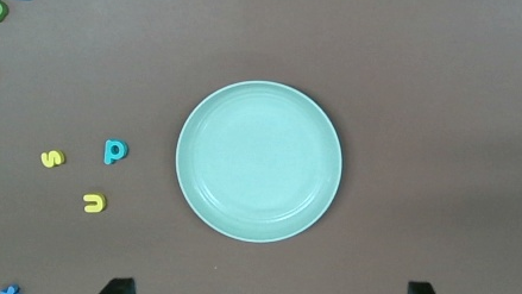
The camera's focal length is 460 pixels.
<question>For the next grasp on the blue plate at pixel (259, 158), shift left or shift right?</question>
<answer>left</answer>
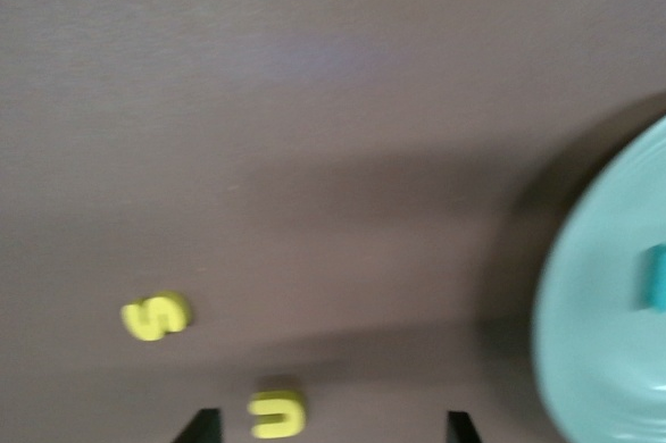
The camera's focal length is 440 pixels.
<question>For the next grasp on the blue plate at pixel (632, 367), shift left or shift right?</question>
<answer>right</answer>
